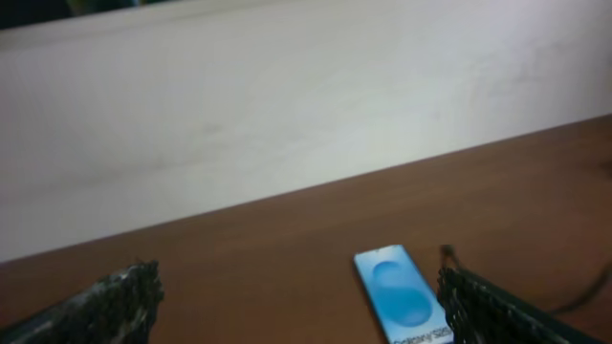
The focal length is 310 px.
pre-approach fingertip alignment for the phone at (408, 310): right 12 centimeters, then down 23 centimeters
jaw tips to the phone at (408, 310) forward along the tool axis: 19 centimeters
